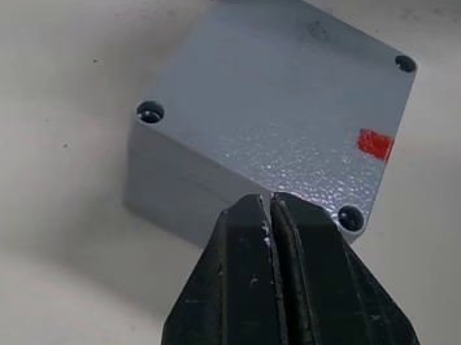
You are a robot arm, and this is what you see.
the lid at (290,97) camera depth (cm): 15
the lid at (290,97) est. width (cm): 7
